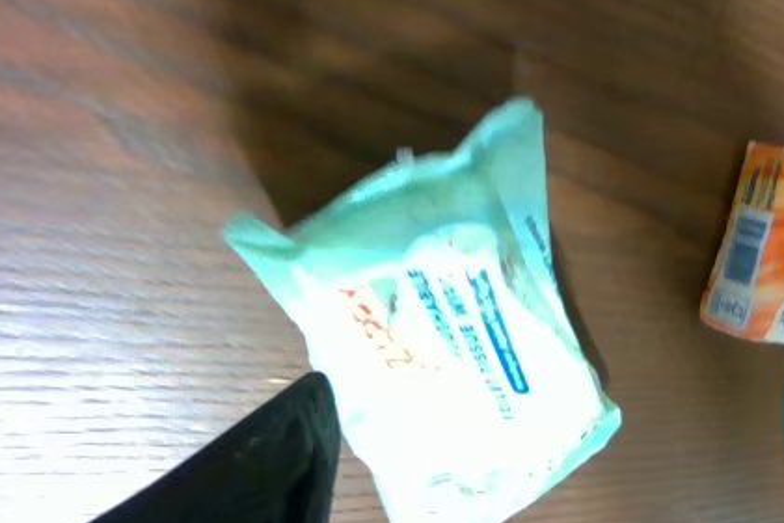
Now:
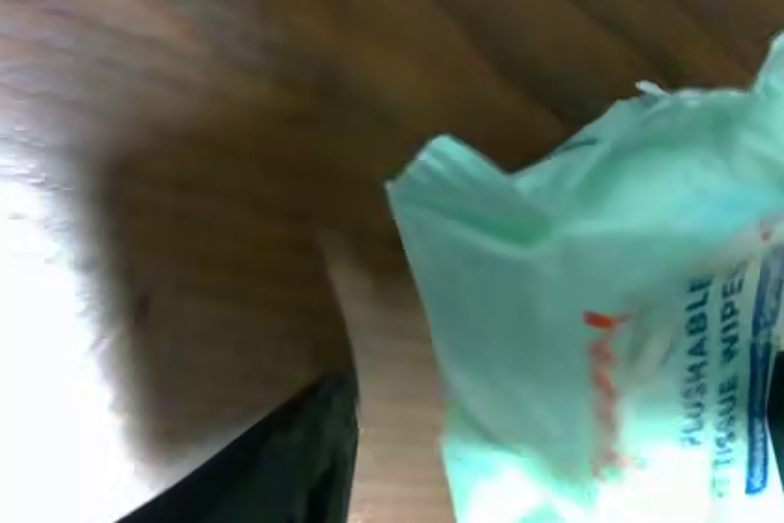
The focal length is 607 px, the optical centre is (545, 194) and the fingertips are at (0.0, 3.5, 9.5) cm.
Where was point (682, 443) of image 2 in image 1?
[450, 355]
